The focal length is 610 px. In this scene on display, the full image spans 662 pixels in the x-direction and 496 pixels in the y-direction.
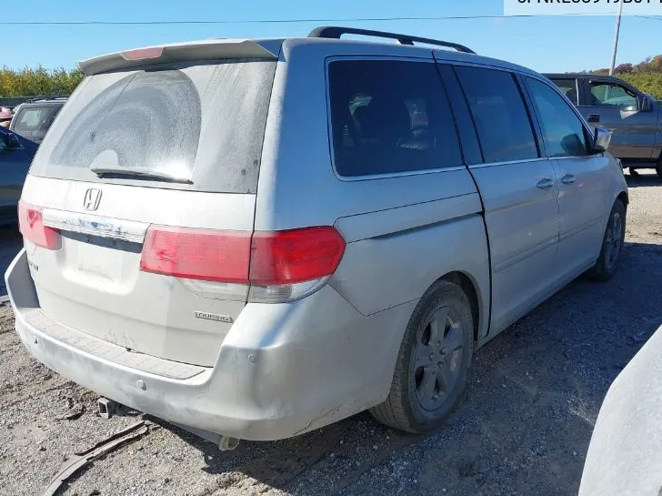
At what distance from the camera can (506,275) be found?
139 inches

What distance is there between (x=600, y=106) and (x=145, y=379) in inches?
454

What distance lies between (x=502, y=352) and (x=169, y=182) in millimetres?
2616

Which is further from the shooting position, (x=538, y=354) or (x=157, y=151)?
(x=538, y=354)

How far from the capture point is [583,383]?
3630 millimetres

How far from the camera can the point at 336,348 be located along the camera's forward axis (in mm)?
2356

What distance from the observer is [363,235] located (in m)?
2.44

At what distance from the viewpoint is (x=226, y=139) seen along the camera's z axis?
92.5 inches

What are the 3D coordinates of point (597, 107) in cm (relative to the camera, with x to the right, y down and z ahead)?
(512, -268, 1174)

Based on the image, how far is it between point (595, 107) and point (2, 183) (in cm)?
1020

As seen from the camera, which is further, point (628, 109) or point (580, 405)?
point (628, 109)

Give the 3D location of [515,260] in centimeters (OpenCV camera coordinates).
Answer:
(109, 8, 362)

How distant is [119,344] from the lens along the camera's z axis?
2602 millimetres

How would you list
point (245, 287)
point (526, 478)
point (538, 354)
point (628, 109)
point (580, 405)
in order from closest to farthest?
point (245, 287), point (526, 478), point (580, 405), point (538, 354), point (628, 109)

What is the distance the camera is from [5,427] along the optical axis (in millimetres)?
3269

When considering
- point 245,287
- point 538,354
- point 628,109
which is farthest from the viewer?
point 628,109

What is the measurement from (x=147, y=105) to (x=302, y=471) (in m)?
1.80

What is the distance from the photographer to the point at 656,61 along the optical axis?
69.5 metres

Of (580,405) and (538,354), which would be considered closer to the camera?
(580,405)

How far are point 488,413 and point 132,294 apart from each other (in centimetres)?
198

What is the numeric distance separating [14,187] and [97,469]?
19.1 ft

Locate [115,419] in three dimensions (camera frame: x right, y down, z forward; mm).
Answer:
(-1180, 934, 3327)

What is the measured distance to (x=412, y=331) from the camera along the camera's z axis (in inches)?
110
